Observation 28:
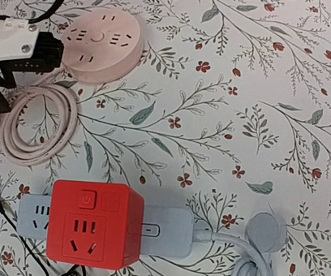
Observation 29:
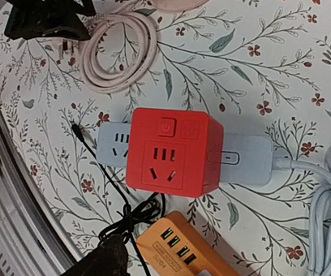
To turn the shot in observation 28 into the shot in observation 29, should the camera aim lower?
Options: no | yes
yes
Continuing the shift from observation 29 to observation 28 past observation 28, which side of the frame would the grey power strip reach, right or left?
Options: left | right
left
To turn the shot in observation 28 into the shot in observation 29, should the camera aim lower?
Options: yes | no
yes
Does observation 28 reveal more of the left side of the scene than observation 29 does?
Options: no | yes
no
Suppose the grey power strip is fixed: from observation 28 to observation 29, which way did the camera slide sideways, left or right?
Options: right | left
left
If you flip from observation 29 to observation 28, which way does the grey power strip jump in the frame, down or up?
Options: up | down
down
